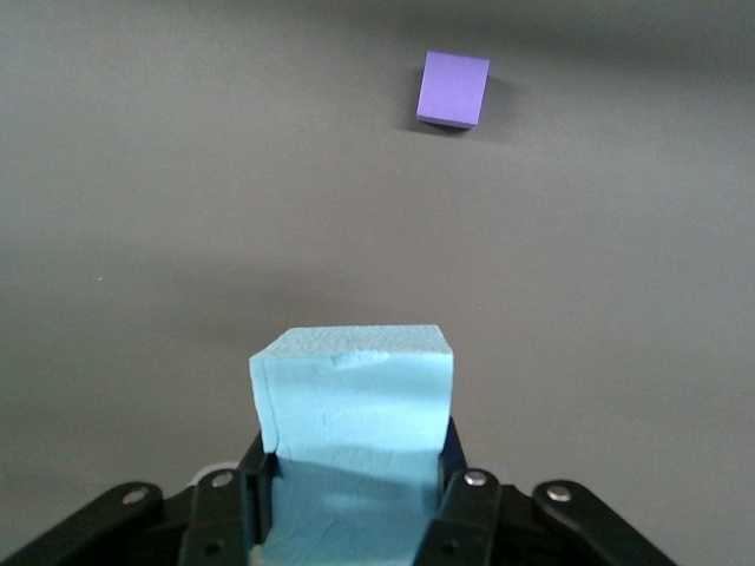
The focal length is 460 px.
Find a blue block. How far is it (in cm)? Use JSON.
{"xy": [352, 400], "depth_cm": 14.0}
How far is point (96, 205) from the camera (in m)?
0.572
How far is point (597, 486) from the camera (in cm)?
60.2
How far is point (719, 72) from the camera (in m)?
0.473
